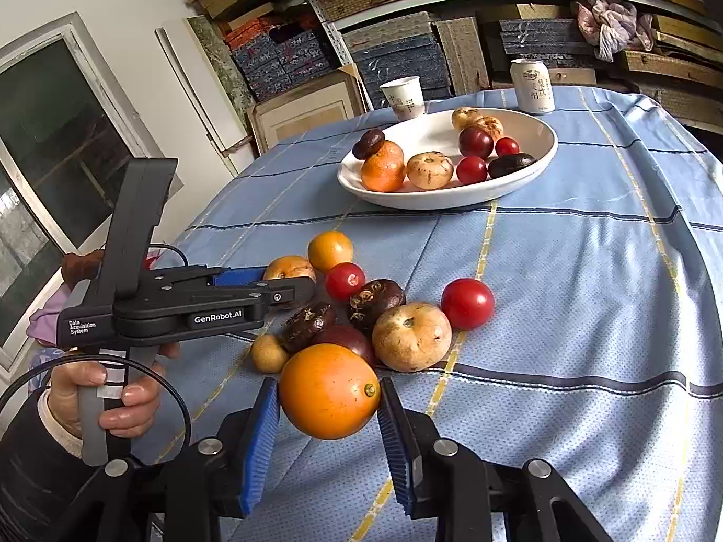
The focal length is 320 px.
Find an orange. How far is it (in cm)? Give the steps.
Pixel: (328, 388)
Opposite edges: (289, 360), (366, 422)
Apparent size = sqrt((366 - 289)**2 + (422 - 360)**2) = 99 px
Physical size ~ 3.6 cm
Distance = focal length * physical size / apparent size = 320 * 3.6 / 99 = 11.6 cm
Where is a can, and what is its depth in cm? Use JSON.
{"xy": [531, 82], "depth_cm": 32.4}
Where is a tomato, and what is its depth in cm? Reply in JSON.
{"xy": [468, 303], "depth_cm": 17.1}
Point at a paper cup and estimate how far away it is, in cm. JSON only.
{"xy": [404, 93], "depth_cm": 44.5}
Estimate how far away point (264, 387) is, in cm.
11.1
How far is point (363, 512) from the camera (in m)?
0.13
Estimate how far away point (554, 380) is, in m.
0.14
